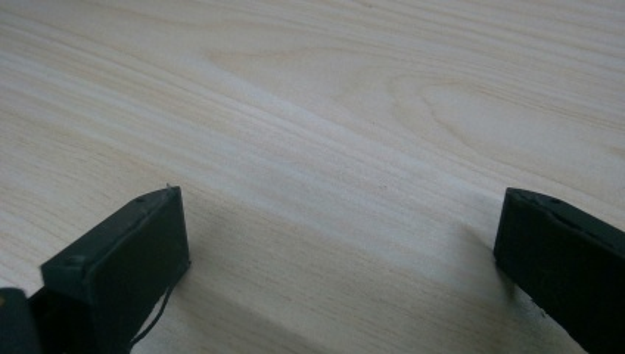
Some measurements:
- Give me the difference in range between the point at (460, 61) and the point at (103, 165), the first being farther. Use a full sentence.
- The offset in depth of the point at (460, 61) relative to the point at (103, 165) is 2.3 centimeters.
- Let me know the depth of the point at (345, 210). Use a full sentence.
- The point at (345, 210) appears at a camera distance of 10.5 centimeters.
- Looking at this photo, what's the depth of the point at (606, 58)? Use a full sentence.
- The camera sees the point at (606, 58) at a depth of 13.6 centimeters.
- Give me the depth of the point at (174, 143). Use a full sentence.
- Looking through the camera, the point at (174, 143) is about 11.7 centimeters away.
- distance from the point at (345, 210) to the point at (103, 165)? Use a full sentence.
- The vector from the point at (345, 210) to the point at (103, 165) has a length of 8.7 centimeters.
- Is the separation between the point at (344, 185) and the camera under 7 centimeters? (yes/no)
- No
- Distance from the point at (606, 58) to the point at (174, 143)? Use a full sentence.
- The real-world distance between the point at (174, 143) and the point at (606, 58) is approximately 18.1 centimeters.
